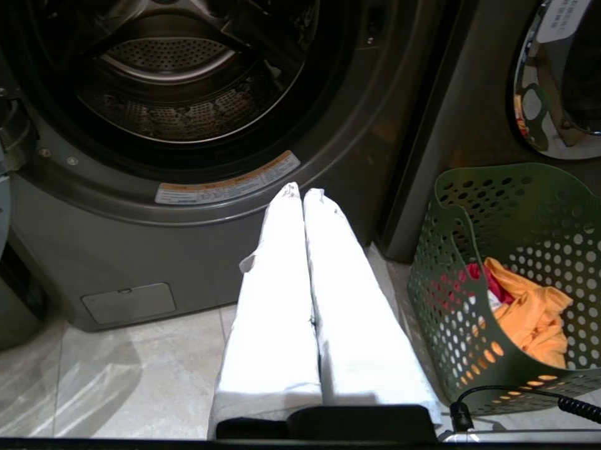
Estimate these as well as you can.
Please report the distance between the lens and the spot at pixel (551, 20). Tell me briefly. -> Its depth is about 584 mm.
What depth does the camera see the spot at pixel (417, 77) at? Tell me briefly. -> Roughly 644 mm from the viewpoint.
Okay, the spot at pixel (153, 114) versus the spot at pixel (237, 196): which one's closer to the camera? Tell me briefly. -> Pretty sure it's the spot at pixel (237, 196).
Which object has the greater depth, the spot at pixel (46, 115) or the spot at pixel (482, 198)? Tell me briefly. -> The farther one is the spot at pixel (482, 198).
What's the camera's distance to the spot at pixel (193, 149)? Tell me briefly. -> Close to 684 mm.
